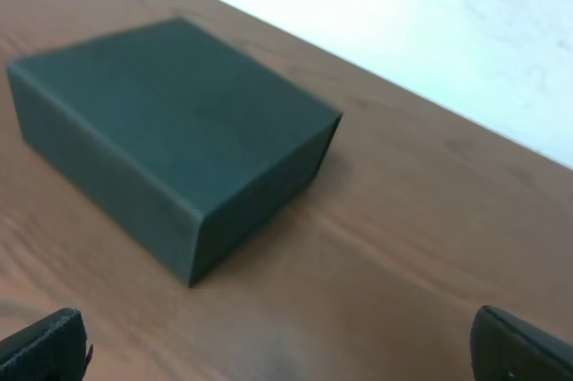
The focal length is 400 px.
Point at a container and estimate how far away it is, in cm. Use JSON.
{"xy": [172, 128], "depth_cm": 28.1}
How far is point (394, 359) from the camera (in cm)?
29.1
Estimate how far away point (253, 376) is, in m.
0.259
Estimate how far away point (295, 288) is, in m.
0.313
